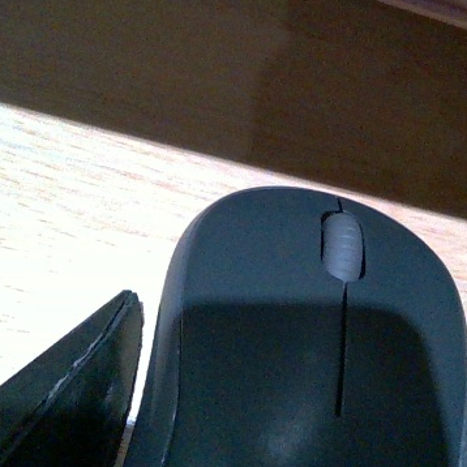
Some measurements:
Input: Left/right offset of the mouse with respect to the end effector?
Output: Left by 0.8 centimetres
